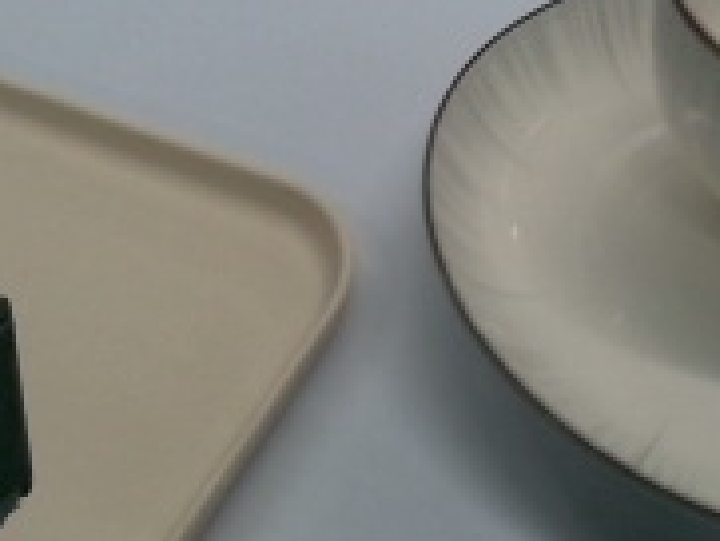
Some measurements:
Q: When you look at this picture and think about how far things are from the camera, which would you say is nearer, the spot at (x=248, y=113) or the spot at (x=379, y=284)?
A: The spot at (x=379, y=284).
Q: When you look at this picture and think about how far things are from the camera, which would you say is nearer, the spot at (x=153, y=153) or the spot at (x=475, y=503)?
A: The spot at (x=475, y=503).
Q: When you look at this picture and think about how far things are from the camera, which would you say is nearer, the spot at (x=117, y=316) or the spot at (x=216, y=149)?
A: The spot at (x=117, y=316).
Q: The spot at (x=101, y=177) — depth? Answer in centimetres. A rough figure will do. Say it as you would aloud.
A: Twenty-six centimetres.
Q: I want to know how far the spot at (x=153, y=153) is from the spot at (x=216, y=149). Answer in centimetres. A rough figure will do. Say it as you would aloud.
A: Two centimetres.
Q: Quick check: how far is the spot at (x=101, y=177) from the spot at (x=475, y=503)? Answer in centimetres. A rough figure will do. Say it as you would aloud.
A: Fifteen centimetres.
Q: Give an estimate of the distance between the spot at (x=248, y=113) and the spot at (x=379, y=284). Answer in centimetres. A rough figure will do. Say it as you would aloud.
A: Eight centimetres.
